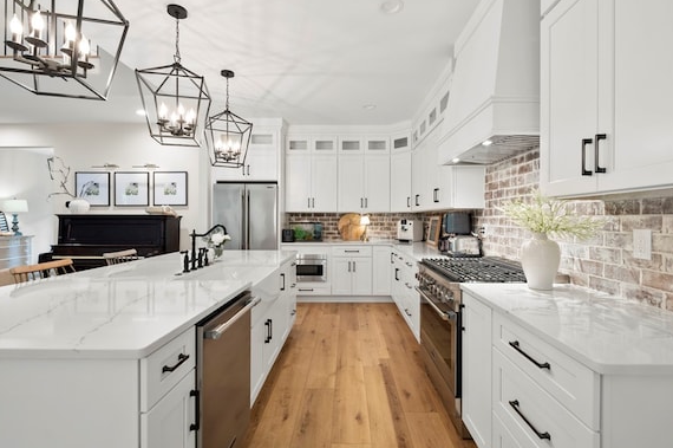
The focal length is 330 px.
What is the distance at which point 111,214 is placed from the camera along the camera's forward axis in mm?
5587

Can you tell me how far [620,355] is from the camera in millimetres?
909

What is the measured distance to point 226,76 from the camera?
348cm

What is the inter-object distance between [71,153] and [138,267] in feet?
16.1

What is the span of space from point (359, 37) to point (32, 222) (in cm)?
896

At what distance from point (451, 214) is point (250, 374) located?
8.30 feet

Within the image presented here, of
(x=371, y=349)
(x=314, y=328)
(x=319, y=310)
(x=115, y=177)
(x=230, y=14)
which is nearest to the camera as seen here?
(x=230, y=14)

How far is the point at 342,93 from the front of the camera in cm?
391

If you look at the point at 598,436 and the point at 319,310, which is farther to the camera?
the point at 319,310

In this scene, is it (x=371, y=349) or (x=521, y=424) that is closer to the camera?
(x=521, y=424)

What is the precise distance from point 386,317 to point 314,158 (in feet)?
8.58

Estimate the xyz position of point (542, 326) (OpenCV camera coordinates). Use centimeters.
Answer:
(71, 35, 113)

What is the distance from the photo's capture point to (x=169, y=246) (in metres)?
5.32

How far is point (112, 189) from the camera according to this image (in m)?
5.82

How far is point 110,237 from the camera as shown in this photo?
17.4ft

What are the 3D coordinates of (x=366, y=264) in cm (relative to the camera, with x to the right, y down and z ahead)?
(46, 60, 499)

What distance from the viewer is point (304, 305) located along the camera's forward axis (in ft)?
16.1

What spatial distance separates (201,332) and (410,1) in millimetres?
2355

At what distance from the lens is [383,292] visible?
4.96m

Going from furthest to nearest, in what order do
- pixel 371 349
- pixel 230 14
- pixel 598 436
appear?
pixel 371 349
pixel 230 14
pixel 598 436

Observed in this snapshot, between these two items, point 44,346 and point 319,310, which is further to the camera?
point 319,310

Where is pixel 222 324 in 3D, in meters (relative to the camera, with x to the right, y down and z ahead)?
(-0.48, 0.42, 1.45)

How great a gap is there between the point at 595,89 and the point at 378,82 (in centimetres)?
257
